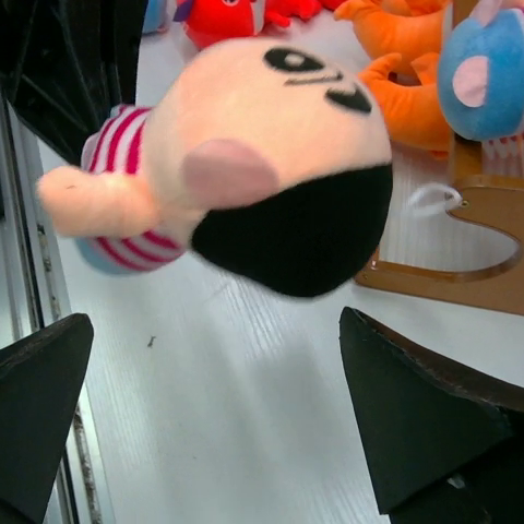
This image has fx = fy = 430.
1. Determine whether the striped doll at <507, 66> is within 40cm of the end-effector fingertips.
Yes.
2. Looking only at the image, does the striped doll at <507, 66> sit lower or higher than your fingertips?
Higher.
